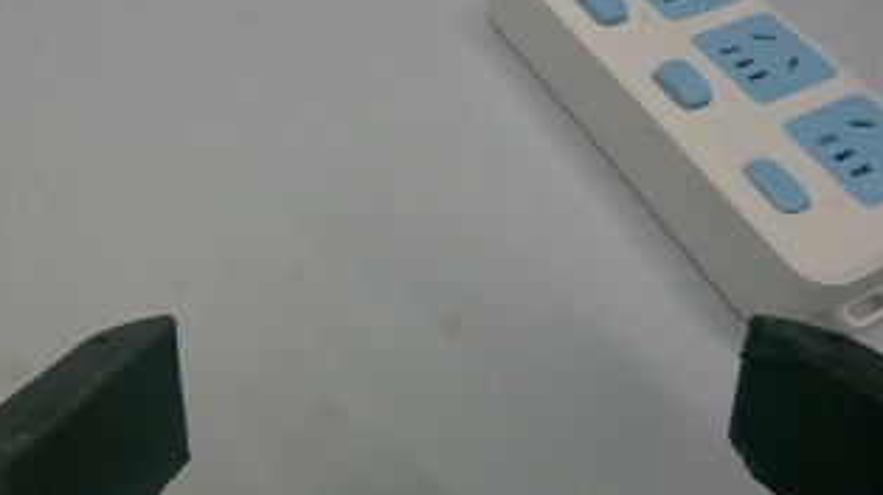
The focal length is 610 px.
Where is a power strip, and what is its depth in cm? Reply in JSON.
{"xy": [805, 192], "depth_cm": 16.5}
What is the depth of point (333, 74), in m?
0.226
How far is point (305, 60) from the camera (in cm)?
22.9
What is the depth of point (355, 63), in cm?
23.0
